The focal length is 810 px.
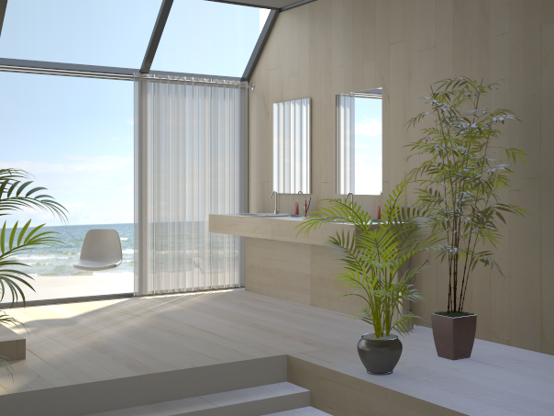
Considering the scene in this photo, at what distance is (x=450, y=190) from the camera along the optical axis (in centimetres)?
524

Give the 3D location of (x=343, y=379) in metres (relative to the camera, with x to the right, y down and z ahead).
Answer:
(0.38, 0.98, 4.65)

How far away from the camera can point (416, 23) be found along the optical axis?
6.07m

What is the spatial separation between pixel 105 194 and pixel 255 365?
13234 millimetres

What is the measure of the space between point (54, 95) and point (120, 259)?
36.1 ft

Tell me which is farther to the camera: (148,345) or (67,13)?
(67,13)

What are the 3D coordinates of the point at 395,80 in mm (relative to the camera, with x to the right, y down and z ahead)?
(932, -1002, 6302)

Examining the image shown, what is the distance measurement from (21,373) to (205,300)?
2874 millimetres

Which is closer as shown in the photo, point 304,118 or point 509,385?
point 509,385

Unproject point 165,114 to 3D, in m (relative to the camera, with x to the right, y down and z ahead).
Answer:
(-1.06, -0.89, 7.81)

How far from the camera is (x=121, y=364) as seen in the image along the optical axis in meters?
4.98

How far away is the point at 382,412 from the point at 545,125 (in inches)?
82.2

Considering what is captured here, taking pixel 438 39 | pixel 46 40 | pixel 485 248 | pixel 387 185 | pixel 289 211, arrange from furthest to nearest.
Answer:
pixel 46 40
pixel 289 211
pixel 387 185
pixel 438 39
pixel 485 248

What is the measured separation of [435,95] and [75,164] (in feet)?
45.4

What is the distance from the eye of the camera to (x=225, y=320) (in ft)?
21.3

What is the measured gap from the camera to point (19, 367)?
16.2 feet

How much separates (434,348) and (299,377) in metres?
0.93

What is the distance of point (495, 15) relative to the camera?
5.37 m

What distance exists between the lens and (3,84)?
16989mm

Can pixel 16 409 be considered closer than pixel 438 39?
Yes

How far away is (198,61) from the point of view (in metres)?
18.1

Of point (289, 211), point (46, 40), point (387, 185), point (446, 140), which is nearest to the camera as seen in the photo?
point (446, 140)

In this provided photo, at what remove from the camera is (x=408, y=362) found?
4896 millimetres
